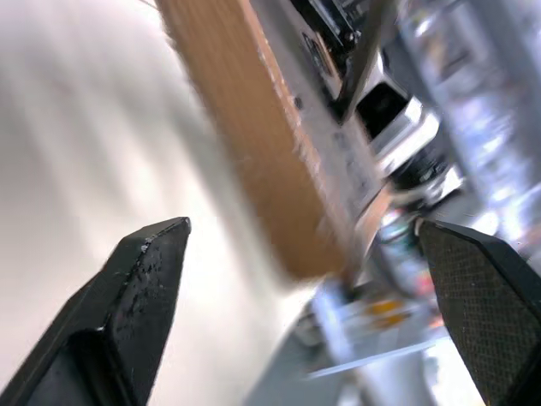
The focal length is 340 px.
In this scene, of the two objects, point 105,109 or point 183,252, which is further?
point 105,109

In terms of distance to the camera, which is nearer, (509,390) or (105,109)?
(509,390)

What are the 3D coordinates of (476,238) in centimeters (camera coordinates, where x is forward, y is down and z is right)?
(7.7, 0.8, 4.7)

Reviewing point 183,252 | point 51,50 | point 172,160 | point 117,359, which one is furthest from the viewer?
point 172,160

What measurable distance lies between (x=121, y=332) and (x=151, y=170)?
0.733 feet

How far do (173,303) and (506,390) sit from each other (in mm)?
74

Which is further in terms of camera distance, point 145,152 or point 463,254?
point 145,152

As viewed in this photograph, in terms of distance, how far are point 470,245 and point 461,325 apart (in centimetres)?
1.9

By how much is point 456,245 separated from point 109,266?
78mm

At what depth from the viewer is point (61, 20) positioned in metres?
0.254

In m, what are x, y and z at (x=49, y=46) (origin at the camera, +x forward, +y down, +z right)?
(0.232, -0.109, -0.153)

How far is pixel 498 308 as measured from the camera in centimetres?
6.5

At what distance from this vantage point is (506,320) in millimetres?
63

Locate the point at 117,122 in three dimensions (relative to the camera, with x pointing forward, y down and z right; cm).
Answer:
(25.9, -6.2, -11.7)

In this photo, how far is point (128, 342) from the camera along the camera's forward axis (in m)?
0.062

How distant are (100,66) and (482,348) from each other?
305mm

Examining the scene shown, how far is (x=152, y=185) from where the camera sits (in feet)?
0.853

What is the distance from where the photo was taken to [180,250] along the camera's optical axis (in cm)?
9.4

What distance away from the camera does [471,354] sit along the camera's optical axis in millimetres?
75

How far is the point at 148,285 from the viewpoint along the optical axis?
0.071 meters

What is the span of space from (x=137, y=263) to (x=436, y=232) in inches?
3.00

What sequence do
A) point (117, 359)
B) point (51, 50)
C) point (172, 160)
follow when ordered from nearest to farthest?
1. point (117, 359)
2. point (51, 50)
3. point (172, 160)

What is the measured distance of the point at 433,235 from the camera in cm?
9.3
